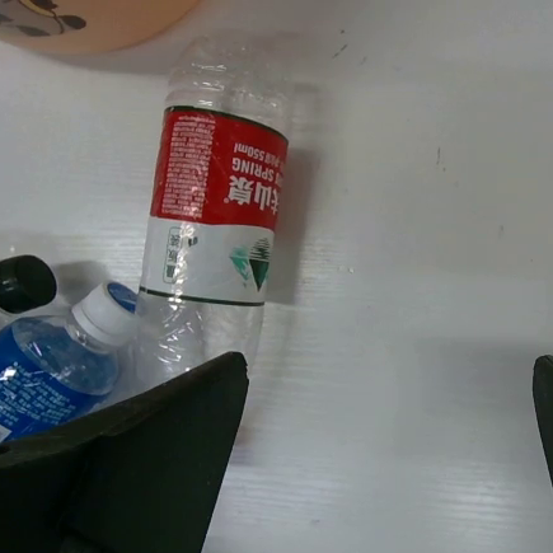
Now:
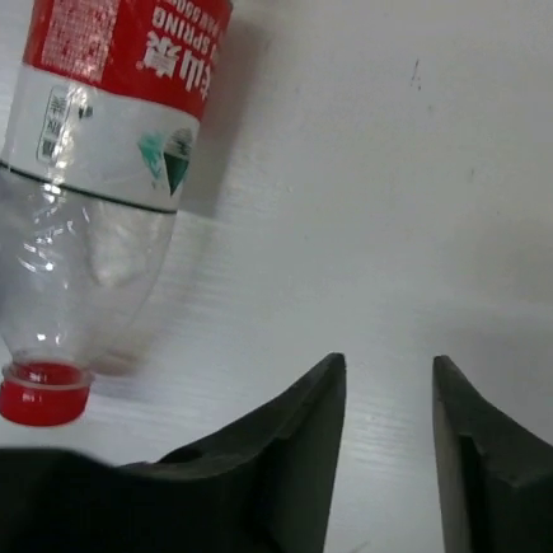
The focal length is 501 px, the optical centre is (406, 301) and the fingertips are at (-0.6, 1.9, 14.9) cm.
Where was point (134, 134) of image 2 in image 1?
[226, 250]
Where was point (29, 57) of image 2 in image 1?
[154, 211]
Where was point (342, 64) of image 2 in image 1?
[378, 163]
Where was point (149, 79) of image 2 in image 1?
[233, 208]
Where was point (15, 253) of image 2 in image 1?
[154, 352]
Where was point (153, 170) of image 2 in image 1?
[243, 274]
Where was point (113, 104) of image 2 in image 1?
[211, 231]
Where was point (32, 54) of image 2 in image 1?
[156, 208]
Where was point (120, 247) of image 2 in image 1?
[225, 337]
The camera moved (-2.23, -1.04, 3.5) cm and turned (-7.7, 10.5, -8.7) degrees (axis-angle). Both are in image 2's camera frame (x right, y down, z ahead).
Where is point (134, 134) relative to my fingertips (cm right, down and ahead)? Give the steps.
Match in image 1: (226, 250)
Lens distortion: small, but the parallax is too slight for a reliable depth
Estimated depth ~ 18.0 cm
Right of the camera ~ -9.9 cm
Down from the camera ~ -6.1 cm
Offset = (right, down, depth) - fingertips = (-9.9, -6.1, 18.0) - (-0.6, 1.9, 14.9) = (-9.3, -8.0, 3.1) cm
If I closed now, would that point be between the fingertips? no
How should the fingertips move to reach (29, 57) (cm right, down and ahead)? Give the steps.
Match in image 1: (154, 211)
Lens distortion: too large to triangulate
Estimated depth ~ 17.3 cm
Right of the camera ~ -13.2 cm
Down from the camera ~ -8.5 cm
Offset = (right, down, depth) - fingertips = (-13.2, -8.5, 17.3) - (-0.6, 1.9, 14.9) = (-12.6, -10.4, 2.4) cm
If I closed now, would that point be between the fingertips? no
